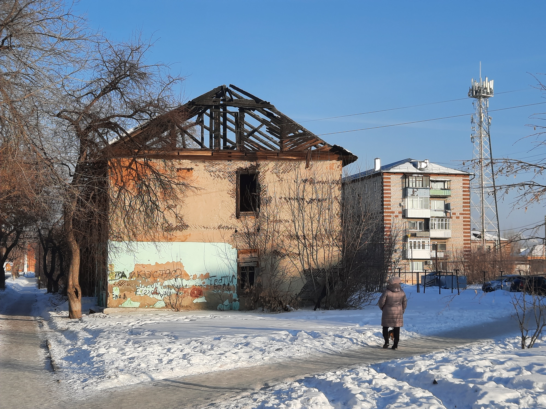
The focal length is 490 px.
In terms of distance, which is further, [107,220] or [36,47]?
[107,220]

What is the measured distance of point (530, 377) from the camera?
6.59 m

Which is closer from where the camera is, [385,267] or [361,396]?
[361,396]

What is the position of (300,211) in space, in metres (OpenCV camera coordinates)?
(1.16, 0.31, 20.67)

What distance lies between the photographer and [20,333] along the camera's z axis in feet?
51.6

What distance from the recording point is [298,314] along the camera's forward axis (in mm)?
17734

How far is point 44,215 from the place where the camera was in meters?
26.4

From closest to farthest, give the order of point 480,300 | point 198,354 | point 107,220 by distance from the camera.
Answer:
point 198,354, point 107,220, point 480,300

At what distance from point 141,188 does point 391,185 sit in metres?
46.6

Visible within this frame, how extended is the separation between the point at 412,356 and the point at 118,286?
13.1 meters

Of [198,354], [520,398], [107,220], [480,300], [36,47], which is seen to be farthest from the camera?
[480,300]

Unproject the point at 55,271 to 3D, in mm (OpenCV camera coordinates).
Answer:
(-24954, 7758, 56781)

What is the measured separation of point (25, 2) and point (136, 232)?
9.79 metres

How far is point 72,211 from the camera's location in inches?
619

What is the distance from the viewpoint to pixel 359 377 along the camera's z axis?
7609mm

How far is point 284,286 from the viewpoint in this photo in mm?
20234

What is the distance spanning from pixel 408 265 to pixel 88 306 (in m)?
43.8

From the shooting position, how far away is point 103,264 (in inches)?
778

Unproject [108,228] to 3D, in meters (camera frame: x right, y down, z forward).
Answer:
(-6.35, 0.92, 19.08)

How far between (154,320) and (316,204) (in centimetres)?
830

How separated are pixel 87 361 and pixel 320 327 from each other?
6446mm

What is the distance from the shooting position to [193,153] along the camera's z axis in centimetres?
2016

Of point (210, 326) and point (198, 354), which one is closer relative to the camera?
point (198, 354)
